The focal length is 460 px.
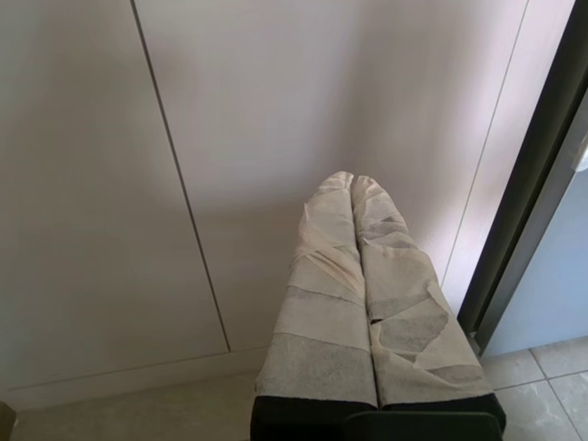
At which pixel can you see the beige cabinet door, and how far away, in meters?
(310,84), 0.572 meters

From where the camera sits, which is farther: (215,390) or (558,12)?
(215,390)

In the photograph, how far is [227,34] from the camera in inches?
20.13

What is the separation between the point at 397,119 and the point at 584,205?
346mm

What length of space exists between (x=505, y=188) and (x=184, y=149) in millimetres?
531

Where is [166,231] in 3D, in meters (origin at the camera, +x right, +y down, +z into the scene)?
(-0.194, 0.016, 0.708)

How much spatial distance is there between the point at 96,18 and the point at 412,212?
537 millimetres

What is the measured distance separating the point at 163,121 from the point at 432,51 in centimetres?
34.4

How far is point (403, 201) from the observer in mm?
752

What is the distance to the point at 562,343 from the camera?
110.0cm

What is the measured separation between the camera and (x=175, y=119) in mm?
577

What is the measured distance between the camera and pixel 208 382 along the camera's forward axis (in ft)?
3.46

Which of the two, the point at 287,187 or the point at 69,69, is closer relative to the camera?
the point at 69,69

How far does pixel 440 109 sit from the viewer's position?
2.077 feet

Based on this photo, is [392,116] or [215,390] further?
[215,390]

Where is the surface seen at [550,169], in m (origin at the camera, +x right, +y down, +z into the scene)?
(0.400, -0.080, 0.709)

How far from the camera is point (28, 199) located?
2.029 ft

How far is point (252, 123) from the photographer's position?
0.60 meters
